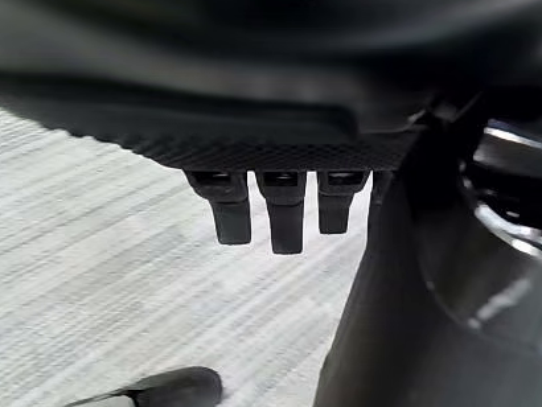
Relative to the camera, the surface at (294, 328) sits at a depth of 66.1 cm.
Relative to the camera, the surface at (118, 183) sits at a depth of 69.1 cm.
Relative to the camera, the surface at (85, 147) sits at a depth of 69.7 cm.
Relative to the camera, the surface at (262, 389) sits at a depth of 62.0 cm.
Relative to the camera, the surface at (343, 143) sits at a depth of 6.9 cm.
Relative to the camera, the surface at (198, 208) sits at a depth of 70.2 cm.
